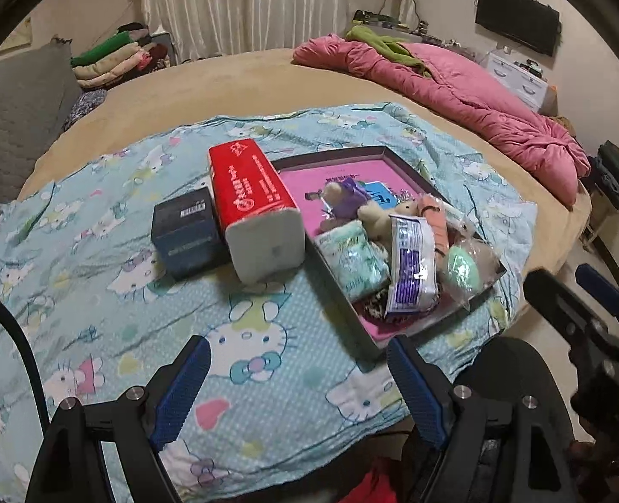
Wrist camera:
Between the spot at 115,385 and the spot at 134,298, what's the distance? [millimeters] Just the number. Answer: 108
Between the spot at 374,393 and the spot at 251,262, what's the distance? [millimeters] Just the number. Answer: 178
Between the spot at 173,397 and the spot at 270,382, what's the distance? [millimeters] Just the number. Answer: 159
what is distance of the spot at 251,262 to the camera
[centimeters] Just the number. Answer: 26.2
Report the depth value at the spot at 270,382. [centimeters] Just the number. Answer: 21.4
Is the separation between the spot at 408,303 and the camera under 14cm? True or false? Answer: False
